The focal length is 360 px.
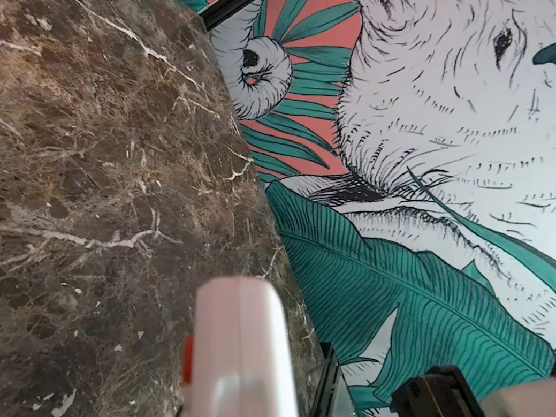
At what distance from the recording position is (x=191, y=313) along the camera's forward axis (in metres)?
0.38

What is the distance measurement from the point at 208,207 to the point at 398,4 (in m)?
0.53

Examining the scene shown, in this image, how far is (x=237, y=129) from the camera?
2.342 feet

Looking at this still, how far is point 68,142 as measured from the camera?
28.9cm

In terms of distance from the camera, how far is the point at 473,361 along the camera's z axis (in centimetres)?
75.0

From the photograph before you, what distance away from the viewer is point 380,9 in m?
0.73

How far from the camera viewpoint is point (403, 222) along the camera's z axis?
756 mm

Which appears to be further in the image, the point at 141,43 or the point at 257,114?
the point at 257,114

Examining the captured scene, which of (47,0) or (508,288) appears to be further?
(508,288)

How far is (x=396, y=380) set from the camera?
2.593 feet

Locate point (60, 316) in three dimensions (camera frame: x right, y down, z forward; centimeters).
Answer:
(-15.3, 7.1, 23.2)

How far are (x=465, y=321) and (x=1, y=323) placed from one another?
30.35 inches

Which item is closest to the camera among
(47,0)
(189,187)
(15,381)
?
(15,381)

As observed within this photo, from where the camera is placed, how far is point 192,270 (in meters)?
0.41

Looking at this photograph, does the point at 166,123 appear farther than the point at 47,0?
Yes

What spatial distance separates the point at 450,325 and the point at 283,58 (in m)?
0.61

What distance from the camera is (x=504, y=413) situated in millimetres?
147

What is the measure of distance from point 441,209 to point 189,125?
501 mm

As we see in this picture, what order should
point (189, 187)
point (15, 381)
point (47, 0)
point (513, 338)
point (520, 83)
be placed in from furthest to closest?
point (513, 338) → point (520, 83) → point (189, 187) → point (47, 0) → point (15, 381)

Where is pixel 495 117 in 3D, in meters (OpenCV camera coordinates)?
(0.377, -0.150, 0.700)

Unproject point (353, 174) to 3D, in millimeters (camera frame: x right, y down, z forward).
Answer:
(149, -66, 770)

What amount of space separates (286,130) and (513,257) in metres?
0.48

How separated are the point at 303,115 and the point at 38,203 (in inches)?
24.13
